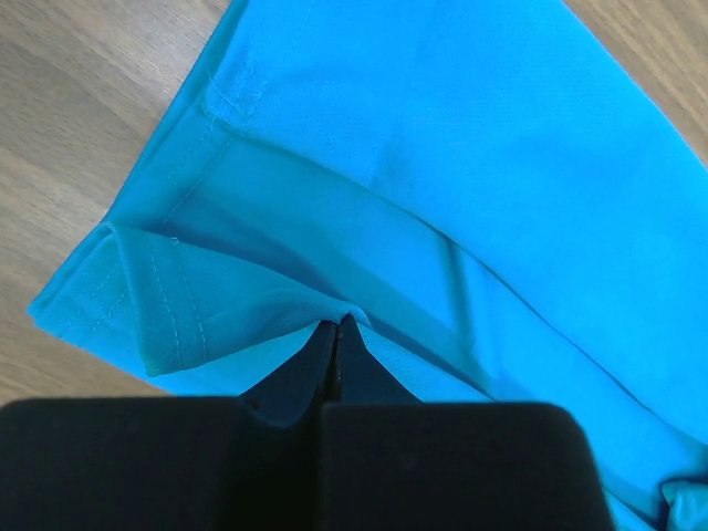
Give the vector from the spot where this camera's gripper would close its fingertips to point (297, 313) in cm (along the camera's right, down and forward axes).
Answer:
(-1.6, -0.2, 1.6)

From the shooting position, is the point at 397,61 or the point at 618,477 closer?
the point at 397,61

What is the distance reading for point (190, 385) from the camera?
0.598ft

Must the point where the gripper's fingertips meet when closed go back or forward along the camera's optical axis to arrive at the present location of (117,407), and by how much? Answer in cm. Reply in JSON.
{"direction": "back", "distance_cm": 11.5}

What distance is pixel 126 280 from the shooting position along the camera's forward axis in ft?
0.507

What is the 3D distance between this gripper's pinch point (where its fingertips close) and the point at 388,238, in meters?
0.052

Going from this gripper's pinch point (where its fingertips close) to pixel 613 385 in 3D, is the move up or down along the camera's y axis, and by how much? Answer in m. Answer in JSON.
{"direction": "down", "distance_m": 0.045}

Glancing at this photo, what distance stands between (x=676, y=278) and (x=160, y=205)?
24.4 cm

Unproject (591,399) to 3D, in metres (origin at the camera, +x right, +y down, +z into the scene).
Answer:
(0.131, 0.072, 0.240)

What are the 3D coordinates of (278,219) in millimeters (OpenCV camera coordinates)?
(-32, -21, 175)

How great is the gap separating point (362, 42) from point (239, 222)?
82 mm

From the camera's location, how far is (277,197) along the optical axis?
173 millimetres

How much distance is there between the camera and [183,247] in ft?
0.545

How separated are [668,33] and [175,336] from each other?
0.240 metres

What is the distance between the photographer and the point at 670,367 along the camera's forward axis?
23.5cm

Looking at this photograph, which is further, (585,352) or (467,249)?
(585,352)

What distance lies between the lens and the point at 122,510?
29mm

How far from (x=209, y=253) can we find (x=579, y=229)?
0.163 metres

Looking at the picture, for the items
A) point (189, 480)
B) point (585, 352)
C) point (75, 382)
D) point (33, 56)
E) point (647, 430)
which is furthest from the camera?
point (647, 430)

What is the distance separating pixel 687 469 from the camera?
26.8 cm

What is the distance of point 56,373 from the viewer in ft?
0.571

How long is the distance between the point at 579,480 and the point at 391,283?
16.1 cm

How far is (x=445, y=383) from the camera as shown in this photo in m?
0.211

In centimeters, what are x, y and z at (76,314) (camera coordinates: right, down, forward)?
(-10.3, 1.6, 15.8)

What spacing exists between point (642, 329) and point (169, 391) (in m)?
0.233

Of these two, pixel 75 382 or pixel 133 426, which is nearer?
pixel 133 426

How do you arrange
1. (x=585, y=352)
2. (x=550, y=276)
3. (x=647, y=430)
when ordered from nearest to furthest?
(x=550, y=276), (x=585, y=352), (x=647, y=430)
